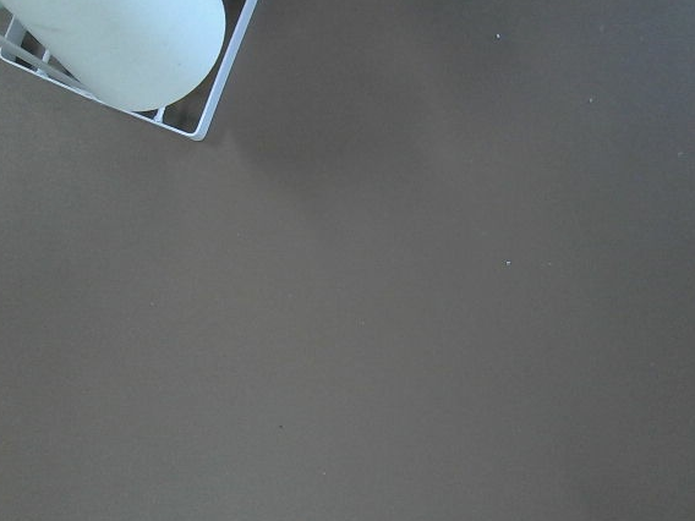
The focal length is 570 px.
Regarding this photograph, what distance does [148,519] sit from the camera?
0.354m

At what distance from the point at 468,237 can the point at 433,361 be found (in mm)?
77

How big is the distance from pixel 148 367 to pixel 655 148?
33.3 cm

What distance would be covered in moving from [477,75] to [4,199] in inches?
11.94

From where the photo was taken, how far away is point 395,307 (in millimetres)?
345

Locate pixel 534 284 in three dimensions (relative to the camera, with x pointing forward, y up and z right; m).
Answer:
(0.342, -0.014, 0.111)

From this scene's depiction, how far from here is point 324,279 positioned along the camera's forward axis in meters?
0.347

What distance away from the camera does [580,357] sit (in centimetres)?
34.2

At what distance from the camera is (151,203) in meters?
0.351

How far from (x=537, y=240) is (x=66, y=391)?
306 millimetres

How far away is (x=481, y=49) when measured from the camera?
0.341 metres

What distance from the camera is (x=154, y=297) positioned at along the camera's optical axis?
35.1 cm

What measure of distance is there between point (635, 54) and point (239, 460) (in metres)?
0.341

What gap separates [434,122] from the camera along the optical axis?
1.125 ft

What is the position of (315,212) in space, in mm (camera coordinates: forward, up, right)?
(347, 29, -20)

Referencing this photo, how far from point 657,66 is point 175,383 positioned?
13.63 inches

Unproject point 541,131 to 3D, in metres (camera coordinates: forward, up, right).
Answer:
(0.340, 0.077, 0.115)

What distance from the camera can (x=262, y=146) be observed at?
34.7 cm
